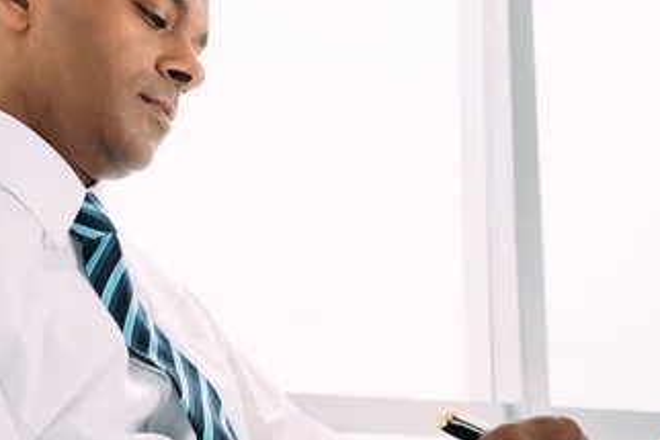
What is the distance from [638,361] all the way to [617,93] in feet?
1.91

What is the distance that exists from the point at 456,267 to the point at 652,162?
0.50 metres

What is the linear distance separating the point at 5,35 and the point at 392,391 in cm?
117

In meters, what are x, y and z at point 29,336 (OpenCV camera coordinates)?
(-0.25, 0.10, 1.02)

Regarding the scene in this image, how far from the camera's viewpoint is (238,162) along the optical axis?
7.78 ft

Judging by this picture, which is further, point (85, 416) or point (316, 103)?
point (316, 103)

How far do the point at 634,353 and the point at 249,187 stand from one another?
0.84 metres

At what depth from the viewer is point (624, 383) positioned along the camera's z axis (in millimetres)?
2432

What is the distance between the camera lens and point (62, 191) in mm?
1166

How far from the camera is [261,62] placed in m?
2.46

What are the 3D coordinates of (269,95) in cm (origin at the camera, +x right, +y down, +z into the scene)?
(-12, -25, 244)

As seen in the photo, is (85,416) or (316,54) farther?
(316,54)

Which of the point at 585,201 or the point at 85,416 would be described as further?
the point at 585,201

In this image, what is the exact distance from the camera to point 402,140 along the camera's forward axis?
8.22 ft

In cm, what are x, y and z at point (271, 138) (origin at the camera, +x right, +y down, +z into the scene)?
(-11, -16, 241)

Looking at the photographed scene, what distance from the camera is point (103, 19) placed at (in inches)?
51.4

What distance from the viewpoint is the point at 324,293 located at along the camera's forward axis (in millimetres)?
2343

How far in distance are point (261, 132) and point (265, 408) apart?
1056mm

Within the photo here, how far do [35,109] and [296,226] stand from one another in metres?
1.12

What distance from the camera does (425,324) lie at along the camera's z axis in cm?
240

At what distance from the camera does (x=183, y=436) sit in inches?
44.6
